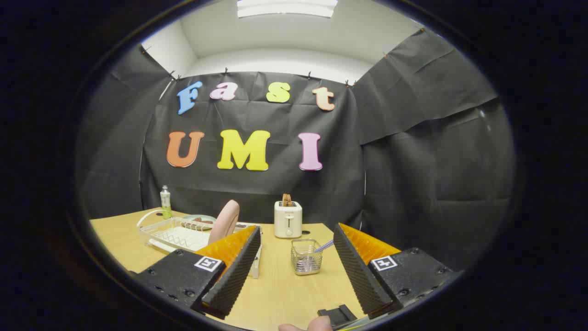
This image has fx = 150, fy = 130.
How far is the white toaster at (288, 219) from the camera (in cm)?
63.2
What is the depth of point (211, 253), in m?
0.076
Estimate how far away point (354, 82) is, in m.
1.225
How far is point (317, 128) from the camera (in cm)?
106.4
